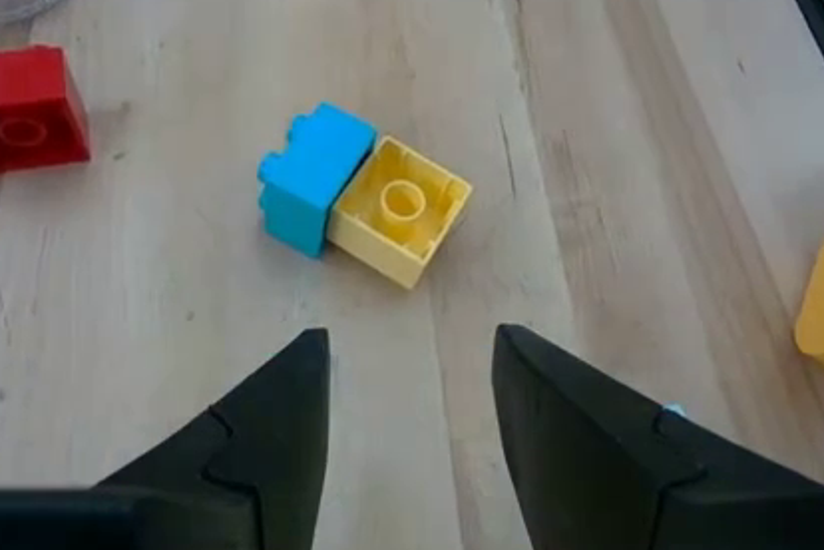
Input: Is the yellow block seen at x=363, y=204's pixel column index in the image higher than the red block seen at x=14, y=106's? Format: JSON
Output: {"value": "yes"}
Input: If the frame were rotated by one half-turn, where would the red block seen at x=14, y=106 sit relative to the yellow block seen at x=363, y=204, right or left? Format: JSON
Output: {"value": "right"}
